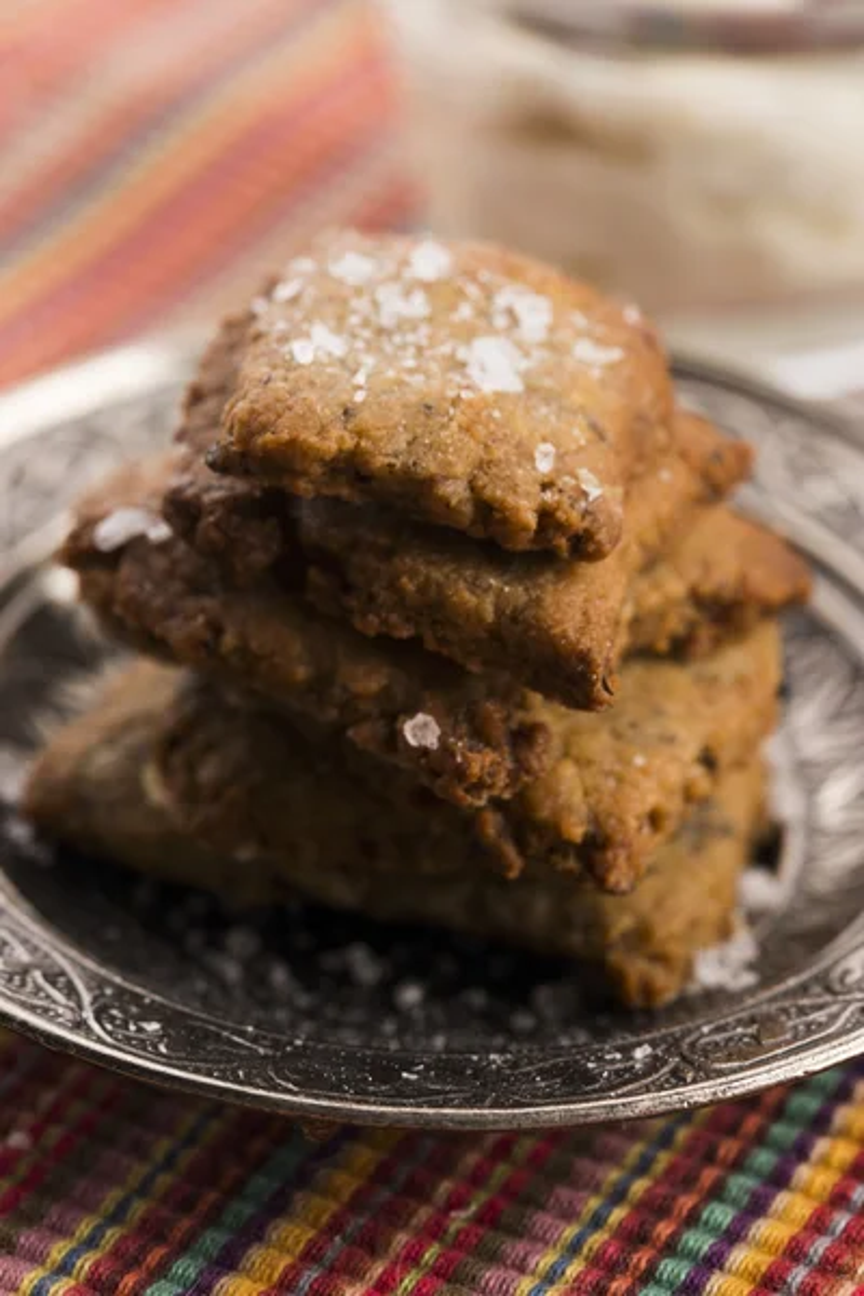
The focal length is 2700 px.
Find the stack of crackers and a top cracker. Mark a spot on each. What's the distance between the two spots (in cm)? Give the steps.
Stack of crackers: at (437, 616), depth ≈ 24.7 cm
Top cracker: at (443, 392), depth ≈ 24.8 cm
Difference in the image plane ≈ 2.1 cm
Depth difference = 24.8 - 24.7 = 0.1 cm
Distance = sqrt(difference in the image plane^2 + depth difference^2) = sqrt(2.1^2 + 0.1^2) = 2.1 cm
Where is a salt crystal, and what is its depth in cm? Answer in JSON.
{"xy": [128, 528], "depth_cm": 26.9}
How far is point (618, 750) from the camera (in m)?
0.263
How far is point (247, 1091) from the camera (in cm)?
23.7
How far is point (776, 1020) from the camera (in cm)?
25.1
